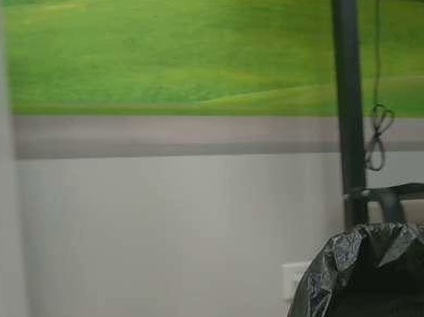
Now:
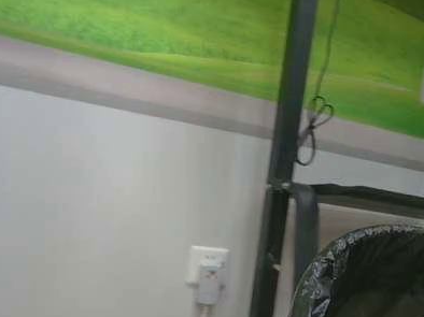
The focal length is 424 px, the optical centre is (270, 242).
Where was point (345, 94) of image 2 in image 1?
[392, 93]
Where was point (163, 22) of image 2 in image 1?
[219, 69]
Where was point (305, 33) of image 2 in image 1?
[352, 49]
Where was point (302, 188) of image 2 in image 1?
[383, 192]
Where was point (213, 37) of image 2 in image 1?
[264, 71]
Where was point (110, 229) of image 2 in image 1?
[209, 264]
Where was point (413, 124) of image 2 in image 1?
out of view
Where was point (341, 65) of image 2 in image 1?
[383, 67]
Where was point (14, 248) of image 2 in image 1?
[132, 298]
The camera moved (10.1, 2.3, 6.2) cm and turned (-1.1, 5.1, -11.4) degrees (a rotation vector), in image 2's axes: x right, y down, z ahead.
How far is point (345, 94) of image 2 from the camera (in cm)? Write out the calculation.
In image 1: (392, 93)
Lens distortion: small
Without the rotation = (392, 93) rotated by (1.1, -5.1, 11.4) degrees = (380, 111)
Parallax in x = 380 - 345 = 35 px
Pixels from centre = 380 - 270 = 110 px
Depth = (focal length * move right - pixels from centre * move ahead) / parallax = (424 * 10.1 - 110 * 6.2) / 35 = (4282.4 - 682) / 35 = 3600.4 / 35 = 102.9 cm
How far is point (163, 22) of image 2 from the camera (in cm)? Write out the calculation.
In image 1: (219, 69)
Lens distortion: small
Without the rotation = (219, 69) rotated by (1.1, -5.1, 11.4) degrees = (217, 47)
Parallax in x = 217 - 163 = 54 px
Pixels from centre = 217 - 270 = -53 px
Depth = (focal length * move right - pixels from centre * move ahead) / parallax = (424 * 10.1 - (-53) * 6.2) / 54 = (4282.4 - (-328.6)) / 54 = 4611 / 54 = 85.4 cm
